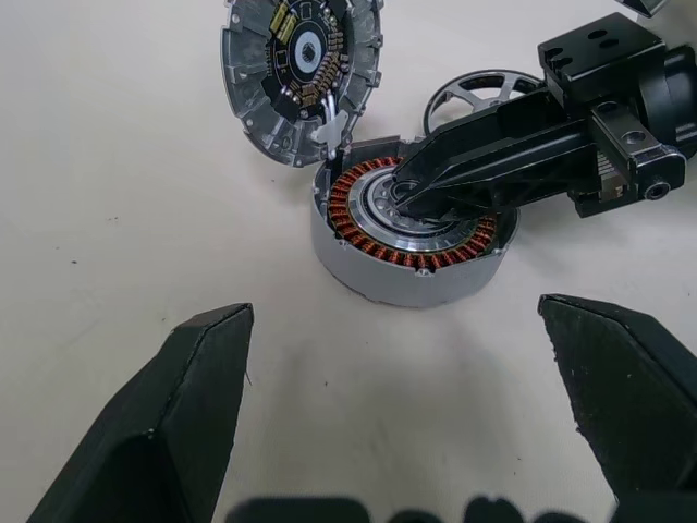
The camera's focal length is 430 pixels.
With point (302,344) as zero, what's the depth of point (606,286)? 2.8 cm
Compared with point (521,182), is point (308,267) closer to the camera? (yes/no) no
Estimate how far from the lens point (400,388) is. 15.0 cm
please estimate depth for point (489,367) 15.6 cm
